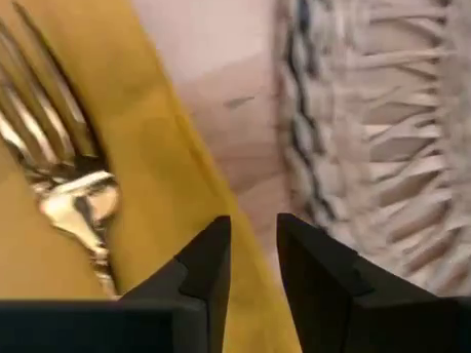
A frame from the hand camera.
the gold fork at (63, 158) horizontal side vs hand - left
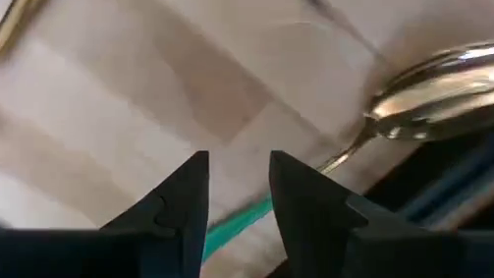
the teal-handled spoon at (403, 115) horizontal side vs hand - right
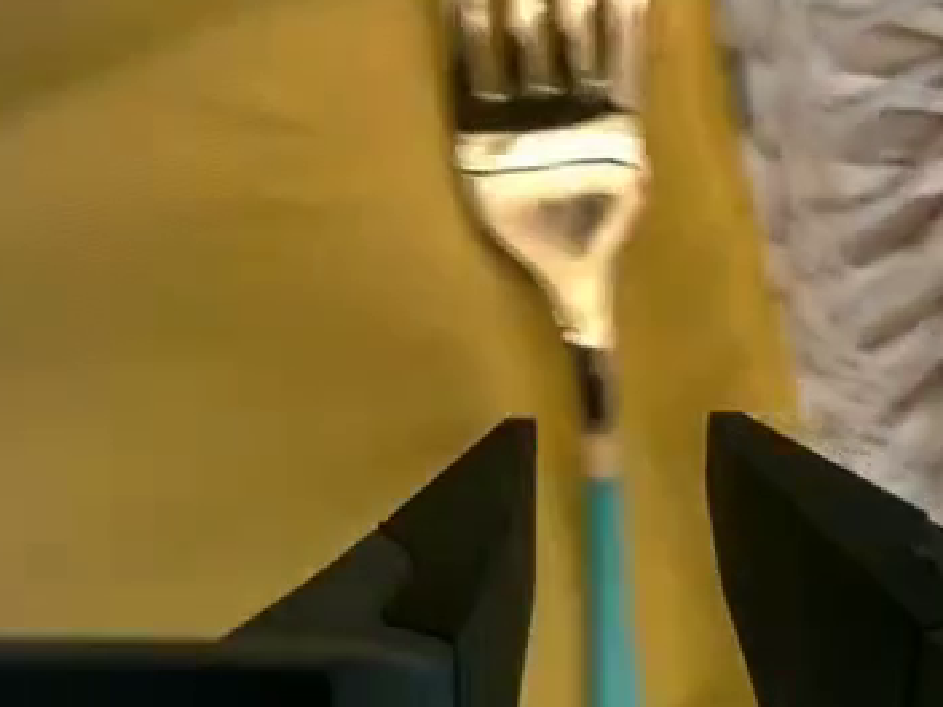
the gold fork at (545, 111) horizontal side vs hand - left
